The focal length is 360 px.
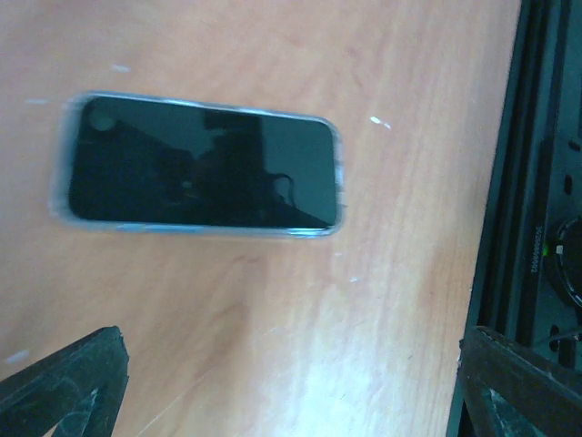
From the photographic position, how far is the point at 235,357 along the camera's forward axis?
0.182m

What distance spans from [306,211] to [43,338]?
0.471 ft

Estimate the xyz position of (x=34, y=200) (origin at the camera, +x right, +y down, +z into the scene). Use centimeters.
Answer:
(-12.9, -1.0, 17.9)

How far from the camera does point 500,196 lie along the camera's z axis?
0.818ft

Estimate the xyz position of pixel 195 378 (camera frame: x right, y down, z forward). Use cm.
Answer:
(-4.6, 7.8, 17.5)

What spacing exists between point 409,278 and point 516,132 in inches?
5.99

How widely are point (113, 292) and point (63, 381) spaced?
0.113 m

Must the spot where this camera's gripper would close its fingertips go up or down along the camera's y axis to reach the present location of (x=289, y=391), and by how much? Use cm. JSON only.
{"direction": "down", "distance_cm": 5.4}

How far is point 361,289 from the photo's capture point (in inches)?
8.18

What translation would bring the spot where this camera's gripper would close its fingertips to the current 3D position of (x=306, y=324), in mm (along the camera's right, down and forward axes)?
(8, 23, 100)

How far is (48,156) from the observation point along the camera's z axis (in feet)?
0.610

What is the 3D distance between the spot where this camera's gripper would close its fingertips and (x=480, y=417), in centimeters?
4.8

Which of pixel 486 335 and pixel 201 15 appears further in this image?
pixel 201 15

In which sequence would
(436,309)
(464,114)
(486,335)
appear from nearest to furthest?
1. (486,335)
2. (436,309)
3. (464,114)

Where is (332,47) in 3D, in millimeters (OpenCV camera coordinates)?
(31, -121, 250)

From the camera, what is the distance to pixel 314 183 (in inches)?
8.15

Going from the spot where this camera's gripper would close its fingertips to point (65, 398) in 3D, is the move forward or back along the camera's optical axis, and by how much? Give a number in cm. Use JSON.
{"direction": "back", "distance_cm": 2.3}

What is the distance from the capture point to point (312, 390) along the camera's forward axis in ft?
0.611

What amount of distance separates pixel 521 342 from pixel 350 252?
0.392ft

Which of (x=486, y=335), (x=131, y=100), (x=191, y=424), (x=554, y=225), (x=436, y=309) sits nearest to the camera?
(x=486, y=335)

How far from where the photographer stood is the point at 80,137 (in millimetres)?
183

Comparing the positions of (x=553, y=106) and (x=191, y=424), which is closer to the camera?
(x=191, y=424)

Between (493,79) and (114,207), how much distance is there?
29.1 cm

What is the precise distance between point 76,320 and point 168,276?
0.046m

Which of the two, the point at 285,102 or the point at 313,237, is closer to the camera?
the point at 313,237

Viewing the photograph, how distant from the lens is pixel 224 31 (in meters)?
0.232

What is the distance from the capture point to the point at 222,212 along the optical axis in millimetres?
190
